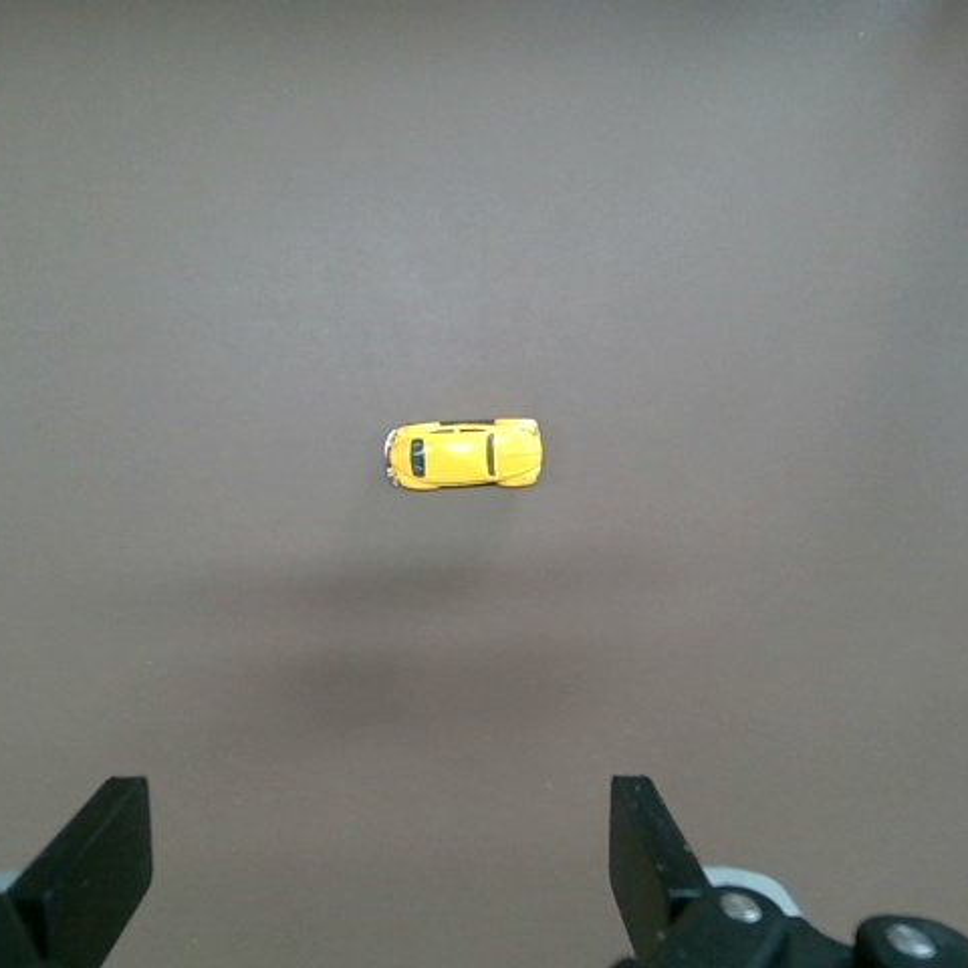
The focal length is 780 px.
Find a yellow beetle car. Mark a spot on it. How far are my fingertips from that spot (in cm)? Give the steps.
Where the fingertips would meet: at (382, 788), depth ≈ 16.4 cm
Yellow beetle car: at (436, 454), depth ≈ 52.9 cm
Ahead = object depth − fingertip depth = 52.9 − 16.4 = 36.5 cm
Right of the fingertips ≈ 1.4 cm
Down from the fingertips ≈ -8.8 cm
Straight-line distance = √(ahead² + right² + down²) = √(36.5² + 1.4² + (-8.8)²) = 37.6 cm
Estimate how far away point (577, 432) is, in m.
0.563
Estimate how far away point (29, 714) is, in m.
0.576
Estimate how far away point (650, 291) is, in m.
0.553
